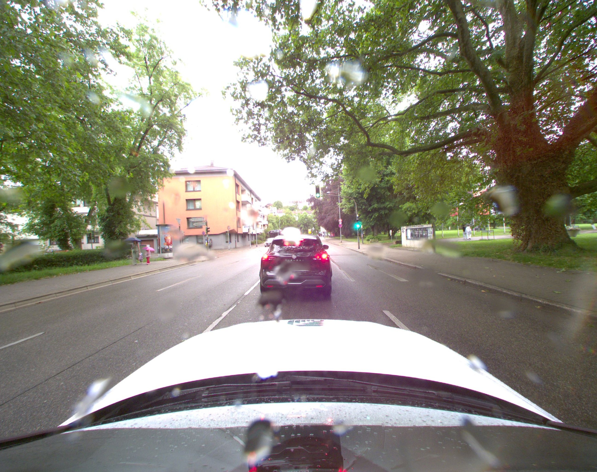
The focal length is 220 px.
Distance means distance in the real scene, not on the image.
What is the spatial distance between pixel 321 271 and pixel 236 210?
32820 mm

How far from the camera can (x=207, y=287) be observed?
714 centimetres

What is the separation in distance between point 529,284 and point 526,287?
1.41 feet

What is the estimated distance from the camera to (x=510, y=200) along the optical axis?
925 centimetres

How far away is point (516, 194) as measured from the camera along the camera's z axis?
29.3ft

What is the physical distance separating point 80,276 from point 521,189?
1939cm

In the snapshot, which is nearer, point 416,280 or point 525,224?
point 416,280

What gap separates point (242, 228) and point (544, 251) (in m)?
36.6

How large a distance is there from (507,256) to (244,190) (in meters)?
41.0

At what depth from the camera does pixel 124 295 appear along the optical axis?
22.5 feet

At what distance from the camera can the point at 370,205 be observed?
34.6 metres

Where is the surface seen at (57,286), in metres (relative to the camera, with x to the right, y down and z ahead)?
(-8.96, 1.86, 8.16)

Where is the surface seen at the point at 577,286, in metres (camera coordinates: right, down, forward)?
(6.40, 1.19, 5.20)

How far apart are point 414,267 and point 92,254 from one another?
66.0 ft

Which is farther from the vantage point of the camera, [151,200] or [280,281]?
[151,200]

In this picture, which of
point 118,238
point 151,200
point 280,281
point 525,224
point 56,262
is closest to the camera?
point 280,281

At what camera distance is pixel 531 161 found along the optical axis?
8807 millimetres

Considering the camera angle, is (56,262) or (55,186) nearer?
(55,186)

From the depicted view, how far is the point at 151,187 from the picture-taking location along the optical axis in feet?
53.3

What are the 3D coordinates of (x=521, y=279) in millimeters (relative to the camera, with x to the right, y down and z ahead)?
(6025, 1229, 6162)

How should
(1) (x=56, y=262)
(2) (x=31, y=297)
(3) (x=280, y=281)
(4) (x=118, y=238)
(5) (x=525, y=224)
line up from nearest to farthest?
(3) (x=280, y=281)
(2) (x=31, y=297)
(5) (x=525, y=224)
(1) (x=56, y=262)
(4) (x=118, y=238)

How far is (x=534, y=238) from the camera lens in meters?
9.54

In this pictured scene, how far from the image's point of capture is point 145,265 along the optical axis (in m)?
14.2
